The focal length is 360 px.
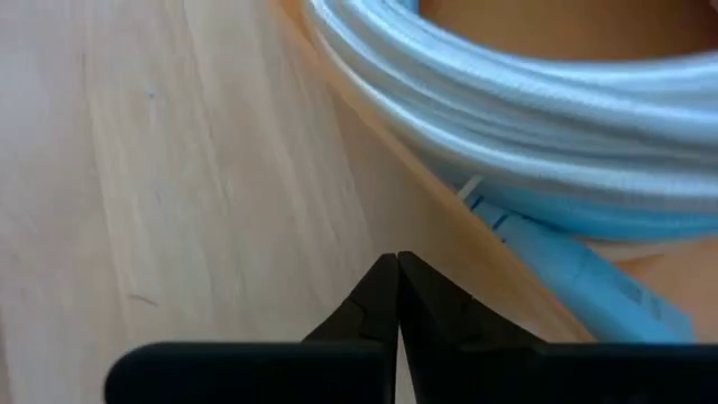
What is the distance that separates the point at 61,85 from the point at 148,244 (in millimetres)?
65

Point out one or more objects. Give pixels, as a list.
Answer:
- whitish coil (505, 90)

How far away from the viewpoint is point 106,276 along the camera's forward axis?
0.372ft

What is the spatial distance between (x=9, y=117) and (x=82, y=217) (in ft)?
0.15

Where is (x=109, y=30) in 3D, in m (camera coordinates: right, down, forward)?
(-0.088, -0.061, 0.126)

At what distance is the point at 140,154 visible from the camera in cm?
11.9

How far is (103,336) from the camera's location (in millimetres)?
111

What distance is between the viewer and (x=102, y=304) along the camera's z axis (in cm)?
11.2

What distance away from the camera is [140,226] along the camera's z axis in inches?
4.54

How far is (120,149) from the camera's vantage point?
11.9 cm

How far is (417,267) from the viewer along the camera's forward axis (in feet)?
0.30

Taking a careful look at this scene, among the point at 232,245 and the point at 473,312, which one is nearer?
the point at 473,312

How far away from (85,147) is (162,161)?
0.03 m

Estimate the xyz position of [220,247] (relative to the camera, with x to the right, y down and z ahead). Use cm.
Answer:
(-4.4, 1.3, 11.3)

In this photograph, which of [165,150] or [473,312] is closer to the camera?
[473,312]

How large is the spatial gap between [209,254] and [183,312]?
1.9 centimetres

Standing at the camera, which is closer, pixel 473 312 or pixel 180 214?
pixel 473 312

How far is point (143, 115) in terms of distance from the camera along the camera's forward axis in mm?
121
